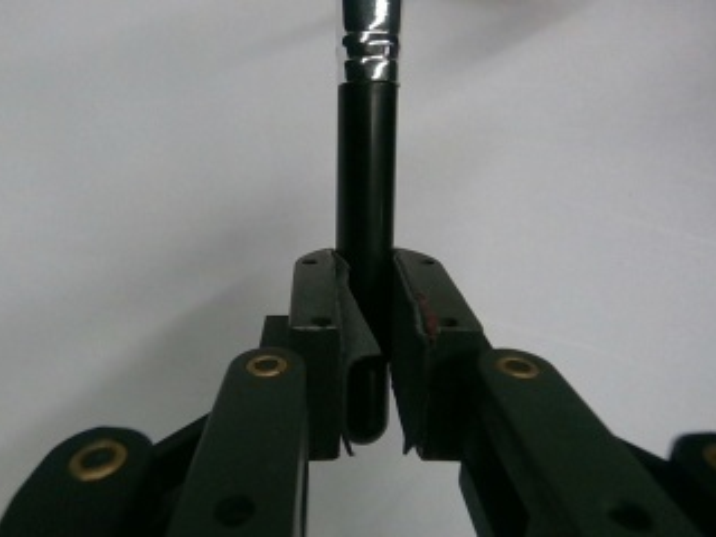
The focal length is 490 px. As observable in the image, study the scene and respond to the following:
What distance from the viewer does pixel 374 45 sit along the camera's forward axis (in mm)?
82

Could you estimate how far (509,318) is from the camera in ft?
0.538

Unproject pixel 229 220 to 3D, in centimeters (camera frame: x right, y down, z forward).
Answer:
(-4.1, -1.5, 15.2)

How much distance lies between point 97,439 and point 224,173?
0.116 m

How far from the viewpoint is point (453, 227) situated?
17.3 centimetres

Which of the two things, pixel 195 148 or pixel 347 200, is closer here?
pixel 347 200

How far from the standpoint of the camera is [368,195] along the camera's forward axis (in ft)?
0.281

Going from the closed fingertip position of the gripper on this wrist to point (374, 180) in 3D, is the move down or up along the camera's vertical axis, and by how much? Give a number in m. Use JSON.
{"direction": "up", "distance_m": 0.023}

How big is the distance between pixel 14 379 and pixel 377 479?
99 mm

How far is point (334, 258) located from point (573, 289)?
11.7 centimetres

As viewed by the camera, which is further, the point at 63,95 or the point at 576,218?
the point at 576,218

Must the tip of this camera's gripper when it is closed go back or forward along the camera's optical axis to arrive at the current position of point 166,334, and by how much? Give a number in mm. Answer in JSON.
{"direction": "forward", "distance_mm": 18}

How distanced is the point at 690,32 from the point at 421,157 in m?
0.182

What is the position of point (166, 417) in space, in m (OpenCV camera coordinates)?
(-0.050, 0.039, 0.124)

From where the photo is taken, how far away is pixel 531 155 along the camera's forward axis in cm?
19.7

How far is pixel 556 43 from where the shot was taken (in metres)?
0.229

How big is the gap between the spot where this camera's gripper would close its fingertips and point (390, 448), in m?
0.049

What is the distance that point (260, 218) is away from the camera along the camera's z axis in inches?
6.09

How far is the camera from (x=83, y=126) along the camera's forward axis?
0.496 ft

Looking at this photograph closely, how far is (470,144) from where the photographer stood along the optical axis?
19.1 centimetres

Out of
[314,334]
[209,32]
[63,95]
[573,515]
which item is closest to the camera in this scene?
[573,515]

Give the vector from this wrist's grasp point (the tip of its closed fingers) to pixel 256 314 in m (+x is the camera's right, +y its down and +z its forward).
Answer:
(-0.030, 0.006, 0.028)

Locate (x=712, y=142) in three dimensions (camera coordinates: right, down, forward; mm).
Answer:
(157, -56, 229)

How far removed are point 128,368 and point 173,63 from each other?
0.364 feet

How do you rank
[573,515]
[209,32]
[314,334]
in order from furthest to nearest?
[209,32], [314,334], [573,515]

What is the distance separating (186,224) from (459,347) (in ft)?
0.346

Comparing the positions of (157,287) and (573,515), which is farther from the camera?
(157,287)
